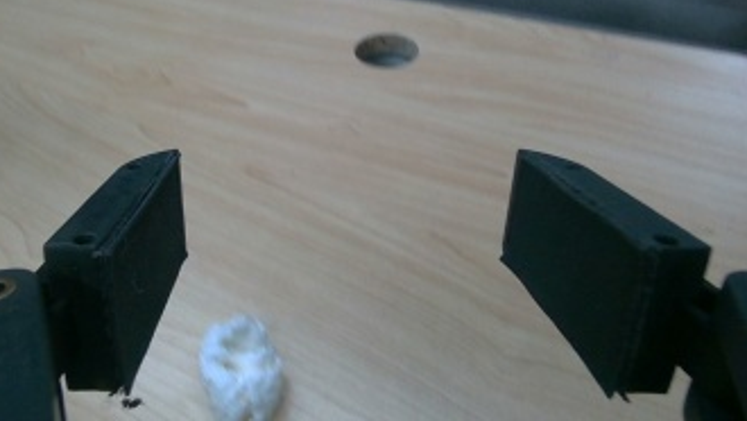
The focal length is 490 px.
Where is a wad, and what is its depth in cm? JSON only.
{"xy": [241, 367], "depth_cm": 19.1}
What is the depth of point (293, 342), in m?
0.220
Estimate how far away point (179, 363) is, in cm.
21.7
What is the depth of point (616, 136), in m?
0.296
